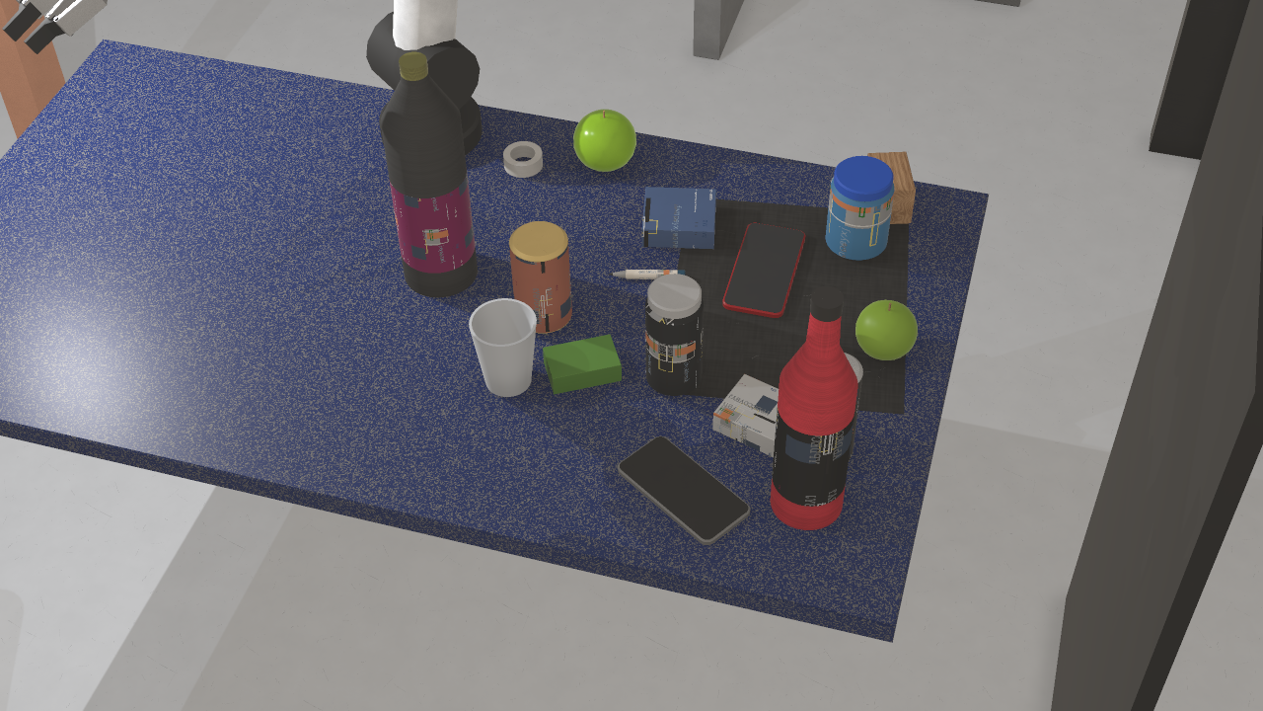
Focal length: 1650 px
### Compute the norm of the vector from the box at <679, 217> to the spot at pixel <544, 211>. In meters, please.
0.18 m

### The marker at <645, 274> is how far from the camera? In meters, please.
1.96 m

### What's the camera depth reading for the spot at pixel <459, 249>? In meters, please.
1.91 m

